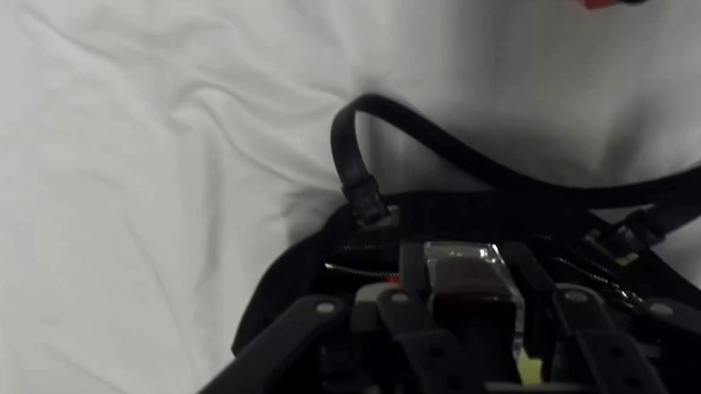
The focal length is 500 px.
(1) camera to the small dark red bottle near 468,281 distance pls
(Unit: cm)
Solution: Looks like 13.7 centimetres.
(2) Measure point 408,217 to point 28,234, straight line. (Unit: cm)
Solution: Around 34.8 centimetres.
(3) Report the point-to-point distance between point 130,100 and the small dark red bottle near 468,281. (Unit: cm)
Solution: 30.2 centimetres
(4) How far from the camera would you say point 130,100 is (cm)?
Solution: Maybe 35.6 centimetres.
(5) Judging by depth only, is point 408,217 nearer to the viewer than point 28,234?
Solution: yes
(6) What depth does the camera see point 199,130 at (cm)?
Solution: 35.6 centimetres, roughly.
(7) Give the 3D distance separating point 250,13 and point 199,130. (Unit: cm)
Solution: That's roughly 9.2 centimetres.
